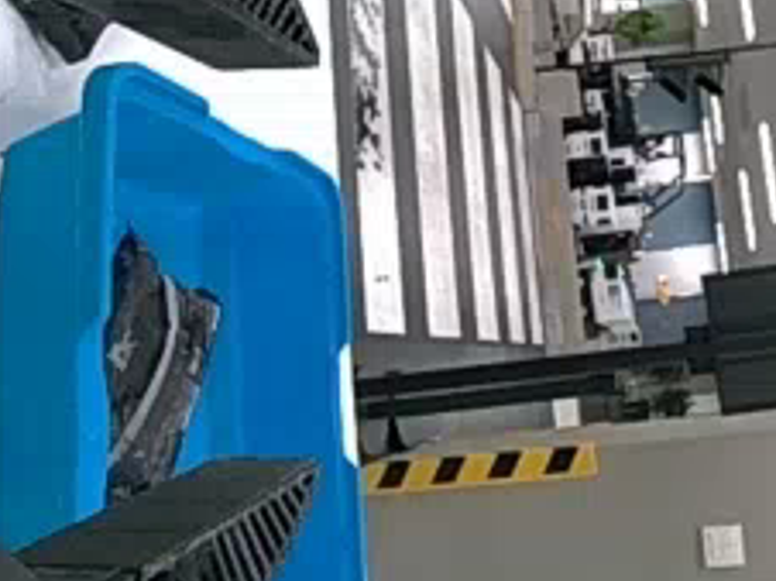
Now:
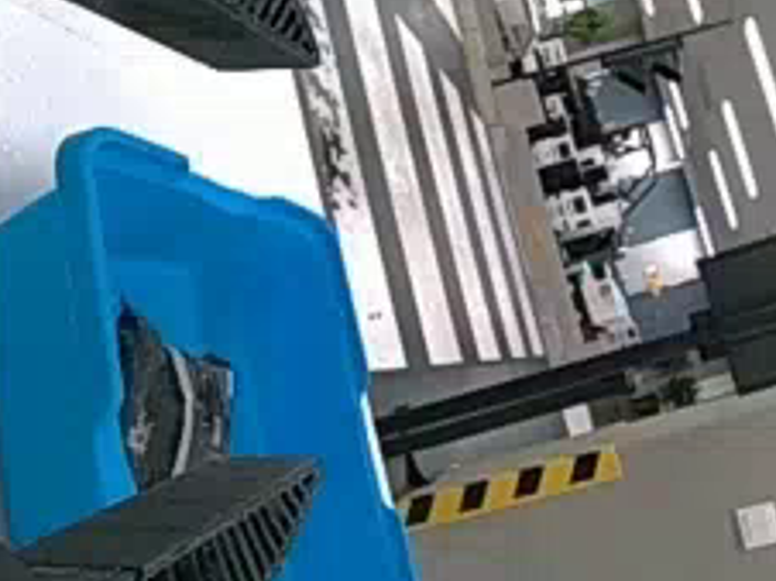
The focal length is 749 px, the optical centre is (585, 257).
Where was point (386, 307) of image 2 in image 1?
[394, 272]
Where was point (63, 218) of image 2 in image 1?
[83, 141]
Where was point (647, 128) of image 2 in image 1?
[682, 138]
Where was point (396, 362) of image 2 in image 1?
[395, 327]
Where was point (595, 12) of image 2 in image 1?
[650, 13]
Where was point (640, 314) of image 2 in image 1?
[644, 320]
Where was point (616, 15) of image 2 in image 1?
[669, 20]
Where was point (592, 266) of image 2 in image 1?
[605, 264]
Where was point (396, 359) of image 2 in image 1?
[396, 324]
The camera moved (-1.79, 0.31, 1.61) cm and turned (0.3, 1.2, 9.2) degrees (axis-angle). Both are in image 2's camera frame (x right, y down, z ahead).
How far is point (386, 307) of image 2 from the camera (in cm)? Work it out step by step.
In image 1: (394, 272)
Lens distortion: small
With the camera's turn undone = (394, 272) rotated by (-0.3, -1.2, -9.2) degrees = (382, 308)
Shift in x = 382 - 386 = -4 px, too small to triangulate
Depth by eye: about 300.2 cm
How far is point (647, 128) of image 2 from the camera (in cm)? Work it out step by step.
In image 1: (682, 138)
Lens distortion: small
With the camera's turn undone = (682, 138) rotated by (-0.3, -1.2, -9.2) degrees = (646, 130)
Shift in y = 130 - 128 = 2 px, too small to triangulate
Depth by eye: about 890.6 cm
